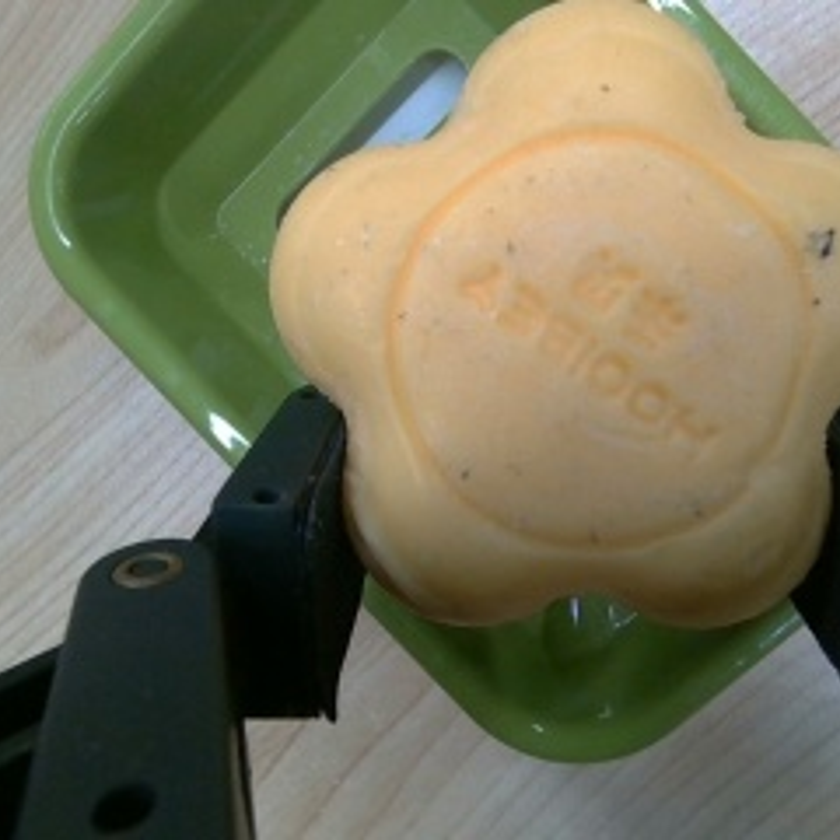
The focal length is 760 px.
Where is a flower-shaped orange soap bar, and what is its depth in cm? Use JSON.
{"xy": [596, 285], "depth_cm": 6.1}
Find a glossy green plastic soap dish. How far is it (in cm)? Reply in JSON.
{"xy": [236, 92], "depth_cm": 12.0}
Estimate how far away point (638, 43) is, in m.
0.062
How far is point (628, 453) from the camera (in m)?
0.065
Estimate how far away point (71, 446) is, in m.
0.155
